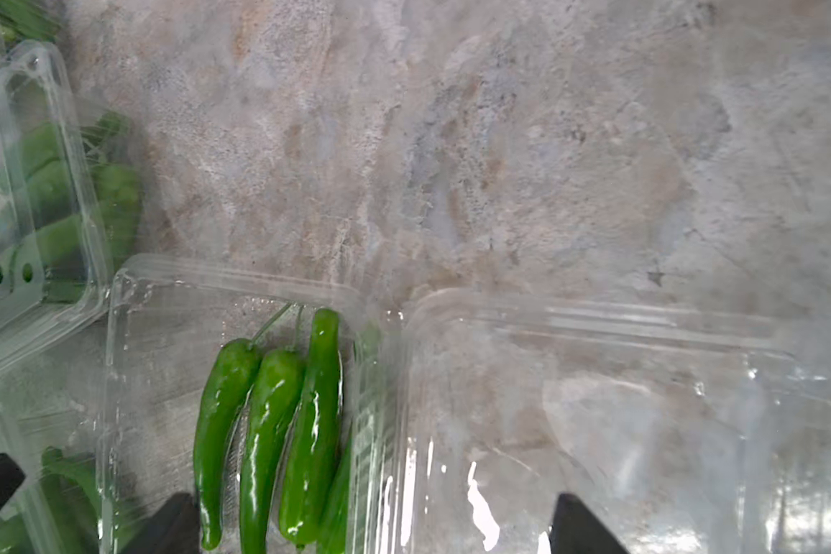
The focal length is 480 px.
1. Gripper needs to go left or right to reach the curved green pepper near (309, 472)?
left
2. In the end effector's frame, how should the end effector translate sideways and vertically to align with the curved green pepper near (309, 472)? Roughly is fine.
left 3 centimetres, then down 9 centimetres
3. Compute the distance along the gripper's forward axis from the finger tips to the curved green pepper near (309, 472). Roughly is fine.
8 centimetres
